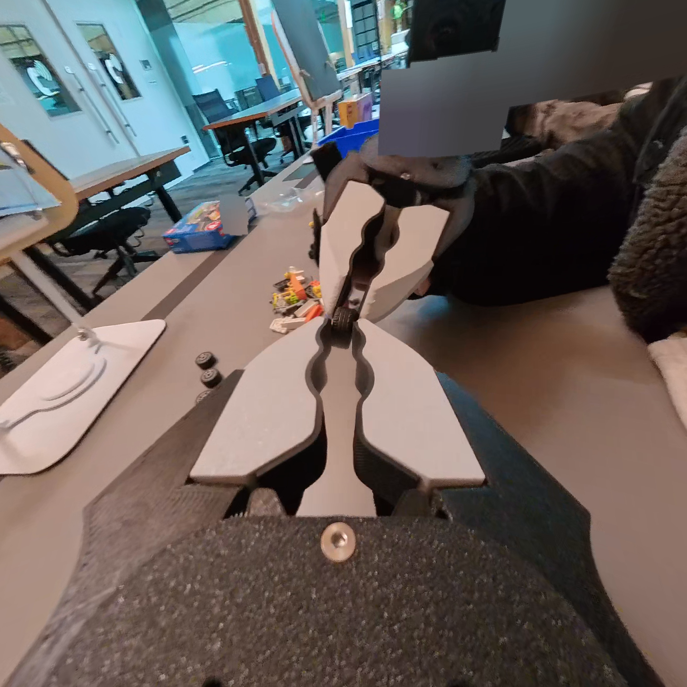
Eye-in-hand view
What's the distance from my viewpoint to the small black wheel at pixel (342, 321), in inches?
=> It's 5.4 inches away.
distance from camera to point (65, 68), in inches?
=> Somewhere near 143.6 inches.
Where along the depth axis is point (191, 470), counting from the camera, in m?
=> Around 0.064 meters.
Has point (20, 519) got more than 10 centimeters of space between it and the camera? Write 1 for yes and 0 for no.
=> 1
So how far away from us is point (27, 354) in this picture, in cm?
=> Roughly 188.5 centimeters.
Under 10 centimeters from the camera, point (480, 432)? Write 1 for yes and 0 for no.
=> 1
